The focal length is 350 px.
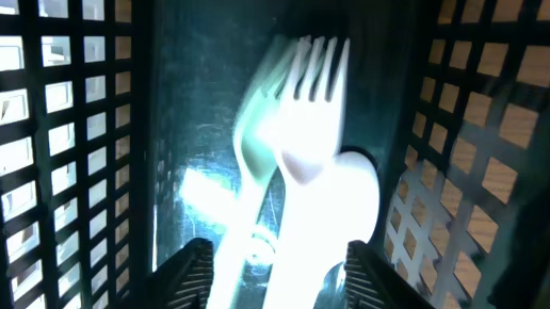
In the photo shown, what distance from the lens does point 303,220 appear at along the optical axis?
0.466 ft

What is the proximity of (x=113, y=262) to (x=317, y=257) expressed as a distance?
0.082 meters

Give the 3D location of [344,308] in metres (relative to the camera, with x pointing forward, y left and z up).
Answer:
(0.161, -0.032, -0.070)

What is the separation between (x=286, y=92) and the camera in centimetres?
12.4

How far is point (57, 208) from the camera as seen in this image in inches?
3.99

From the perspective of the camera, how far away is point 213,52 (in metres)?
0.136

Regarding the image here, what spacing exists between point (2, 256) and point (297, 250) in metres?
0.100

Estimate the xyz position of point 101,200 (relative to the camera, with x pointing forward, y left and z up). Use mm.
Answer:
(122, 61, -16)

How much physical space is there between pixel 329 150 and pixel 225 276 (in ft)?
0.263

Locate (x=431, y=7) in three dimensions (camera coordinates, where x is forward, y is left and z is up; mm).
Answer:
(114, -53, 50)

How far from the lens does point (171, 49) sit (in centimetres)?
13.7

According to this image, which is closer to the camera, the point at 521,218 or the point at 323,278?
the point at 521,218

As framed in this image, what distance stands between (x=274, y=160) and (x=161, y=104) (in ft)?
0.175

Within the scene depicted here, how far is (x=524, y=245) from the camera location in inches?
2.66

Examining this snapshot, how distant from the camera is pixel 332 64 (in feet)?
0.423

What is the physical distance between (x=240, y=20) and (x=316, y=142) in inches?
2.16

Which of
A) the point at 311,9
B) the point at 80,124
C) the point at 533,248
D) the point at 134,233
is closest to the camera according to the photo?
the point at 533,248

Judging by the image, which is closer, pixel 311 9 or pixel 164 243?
pixel 311 9

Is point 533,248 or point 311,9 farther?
point 311,9

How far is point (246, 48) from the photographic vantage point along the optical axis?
0.440 feet

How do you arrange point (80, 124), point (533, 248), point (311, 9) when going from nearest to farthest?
point (533, 248), point (80, 124), point (311, 9)

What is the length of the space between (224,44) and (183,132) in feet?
0.135

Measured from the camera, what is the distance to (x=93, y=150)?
0.112 metres
